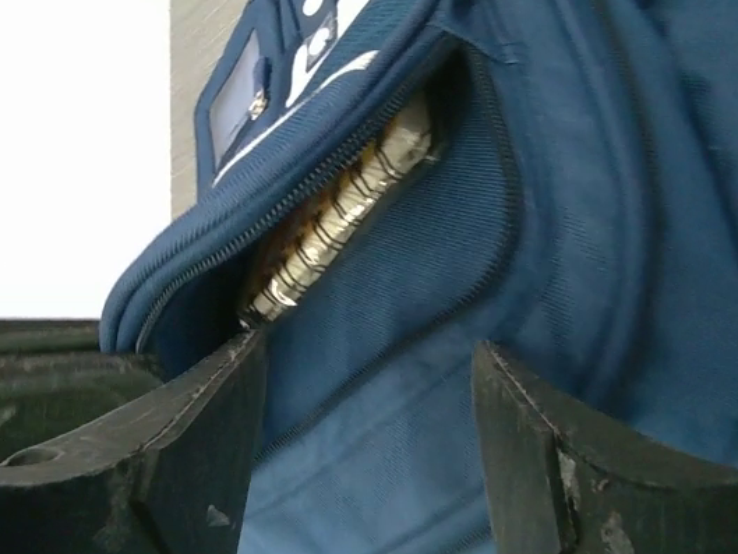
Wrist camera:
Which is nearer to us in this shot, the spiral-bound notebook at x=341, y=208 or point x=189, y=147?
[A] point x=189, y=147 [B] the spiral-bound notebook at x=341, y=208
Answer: [B]
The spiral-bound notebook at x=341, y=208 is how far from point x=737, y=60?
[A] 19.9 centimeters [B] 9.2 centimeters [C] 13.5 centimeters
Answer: [C]
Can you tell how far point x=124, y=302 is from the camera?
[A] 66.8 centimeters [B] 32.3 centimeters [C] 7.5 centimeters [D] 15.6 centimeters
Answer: [D]
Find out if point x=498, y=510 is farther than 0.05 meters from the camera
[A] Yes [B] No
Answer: [A]
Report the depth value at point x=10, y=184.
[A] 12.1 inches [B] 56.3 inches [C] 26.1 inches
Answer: [C]
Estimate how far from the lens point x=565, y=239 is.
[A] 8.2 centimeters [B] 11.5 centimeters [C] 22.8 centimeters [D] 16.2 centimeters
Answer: [D]
